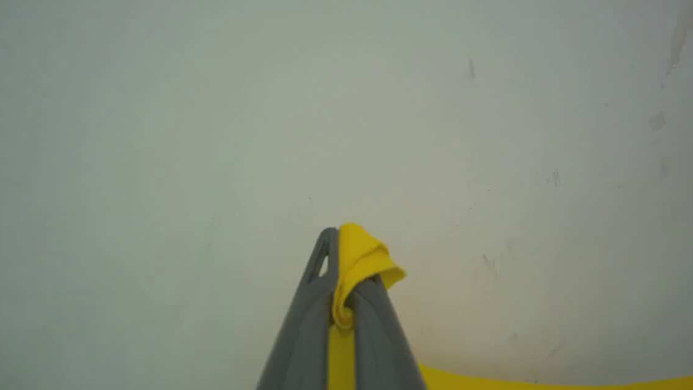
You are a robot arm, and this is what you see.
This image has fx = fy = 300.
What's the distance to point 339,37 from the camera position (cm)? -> 22.0 cm
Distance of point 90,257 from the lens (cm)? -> 26.3 cm
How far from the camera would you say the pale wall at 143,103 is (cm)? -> 22.6 cm
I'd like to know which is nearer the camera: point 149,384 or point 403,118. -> point 403,118
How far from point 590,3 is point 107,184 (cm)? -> 40.1 cm
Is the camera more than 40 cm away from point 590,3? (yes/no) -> no
